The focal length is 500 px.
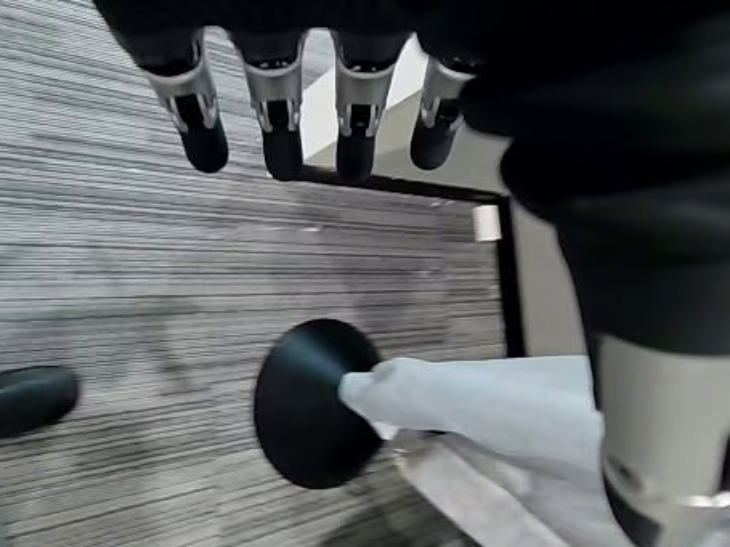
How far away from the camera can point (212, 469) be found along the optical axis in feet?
2.175

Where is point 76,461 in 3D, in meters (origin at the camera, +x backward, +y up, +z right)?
(-0.575, -0.220, -0.338)

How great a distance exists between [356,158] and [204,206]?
21.82 inches

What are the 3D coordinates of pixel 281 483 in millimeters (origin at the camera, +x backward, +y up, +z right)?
(-717, -305, -121)

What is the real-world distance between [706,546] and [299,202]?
630 millimetres

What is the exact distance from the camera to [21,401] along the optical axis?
519 mm

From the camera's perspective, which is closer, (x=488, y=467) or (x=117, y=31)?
(x=117, y=31)

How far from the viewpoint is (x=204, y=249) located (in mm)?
689

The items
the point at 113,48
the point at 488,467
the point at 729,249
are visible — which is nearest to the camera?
the point at 729,249

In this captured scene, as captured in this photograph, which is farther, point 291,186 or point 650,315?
point 291,186

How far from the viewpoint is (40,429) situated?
1.833 feet

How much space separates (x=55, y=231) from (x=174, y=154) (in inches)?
7.07

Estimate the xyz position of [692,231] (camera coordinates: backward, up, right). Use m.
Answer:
(-0.065, 0.005, 0.041)

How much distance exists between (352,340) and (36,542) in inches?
18.44

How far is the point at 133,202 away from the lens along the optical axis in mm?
643

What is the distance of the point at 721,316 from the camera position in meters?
0.072

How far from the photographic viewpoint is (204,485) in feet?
2.149

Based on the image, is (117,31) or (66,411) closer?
(117,31)

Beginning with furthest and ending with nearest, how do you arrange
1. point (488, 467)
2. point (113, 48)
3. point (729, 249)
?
point (113, 48) → point (488, 467) → point (729, 249)

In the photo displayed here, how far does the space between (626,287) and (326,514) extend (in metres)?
0.773

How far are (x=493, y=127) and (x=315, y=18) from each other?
0.029 meters

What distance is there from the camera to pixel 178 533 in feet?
2.071

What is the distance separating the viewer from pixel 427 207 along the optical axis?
3.102 ft
